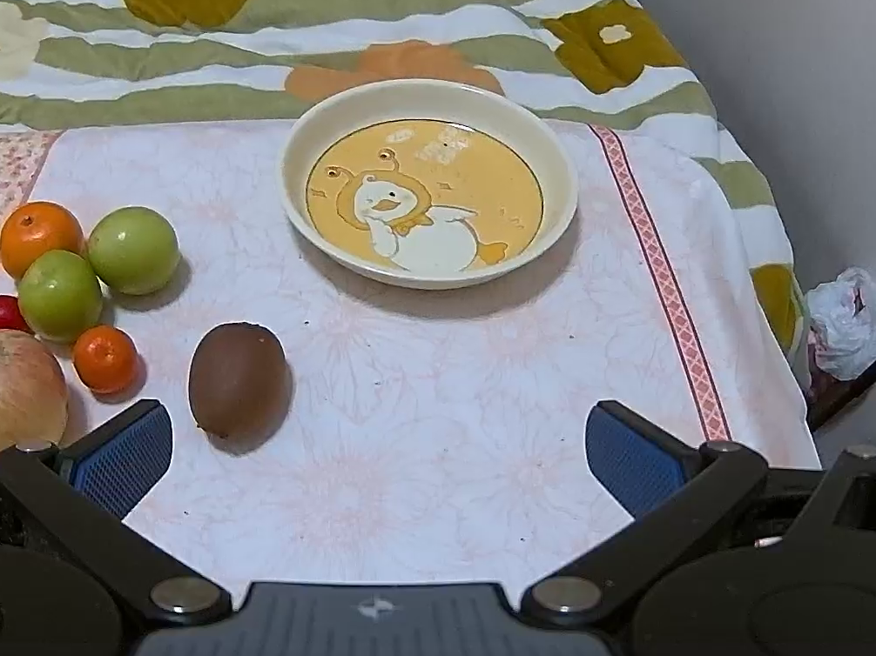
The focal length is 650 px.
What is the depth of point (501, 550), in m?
0.29
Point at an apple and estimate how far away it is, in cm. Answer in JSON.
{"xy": [3, 392], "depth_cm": 27.7}
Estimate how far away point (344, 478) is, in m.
0.32
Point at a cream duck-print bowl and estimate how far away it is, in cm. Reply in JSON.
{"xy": [556, 205], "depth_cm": 42.4}
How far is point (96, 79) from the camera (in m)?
0.89
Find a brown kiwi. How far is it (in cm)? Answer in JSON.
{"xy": [239, 384], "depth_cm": 32.1}
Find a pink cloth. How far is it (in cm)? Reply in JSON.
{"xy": [408, 414], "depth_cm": 34.5}
